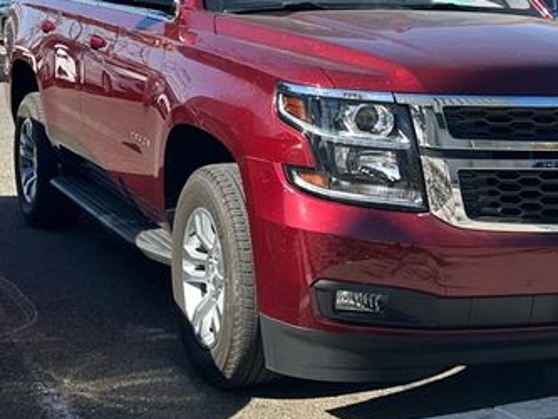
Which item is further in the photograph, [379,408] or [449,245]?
[379,408]

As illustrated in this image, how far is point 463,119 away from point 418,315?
661 mm

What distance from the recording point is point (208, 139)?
435 centimetres

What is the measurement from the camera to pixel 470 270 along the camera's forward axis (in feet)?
11.3

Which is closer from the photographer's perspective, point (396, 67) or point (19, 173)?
point (396, 67)

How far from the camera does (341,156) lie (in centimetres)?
349

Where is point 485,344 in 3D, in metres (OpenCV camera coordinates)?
(0.69, 0.45, 3.55)

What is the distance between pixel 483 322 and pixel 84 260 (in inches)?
130

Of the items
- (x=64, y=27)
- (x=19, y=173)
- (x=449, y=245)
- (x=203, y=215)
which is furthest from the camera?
(x=19, y=173)

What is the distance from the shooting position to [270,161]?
3.63m

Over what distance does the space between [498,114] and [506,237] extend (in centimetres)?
41

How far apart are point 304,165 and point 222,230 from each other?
1.75 ft

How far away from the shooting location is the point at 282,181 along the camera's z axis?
11.7 feet

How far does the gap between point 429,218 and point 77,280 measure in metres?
2.89

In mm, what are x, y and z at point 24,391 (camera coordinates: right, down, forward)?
(-996, 711, 4318)

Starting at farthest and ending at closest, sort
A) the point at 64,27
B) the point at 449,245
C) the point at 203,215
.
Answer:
1. the point at 64,27
2. the point at 203,215
3. the point at 449,245

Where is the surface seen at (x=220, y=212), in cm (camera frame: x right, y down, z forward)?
(-21, 1, 390)

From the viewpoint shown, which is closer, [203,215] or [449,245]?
[449,245]

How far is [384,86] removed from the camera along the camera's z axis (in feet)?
11.4

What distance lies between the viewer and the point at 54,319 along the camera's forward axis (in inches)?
205

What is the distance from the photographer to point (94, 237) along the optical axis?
690cm

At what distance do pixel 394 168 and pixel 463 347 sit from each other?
643mm

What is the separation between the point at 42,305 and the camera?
5.42 metres
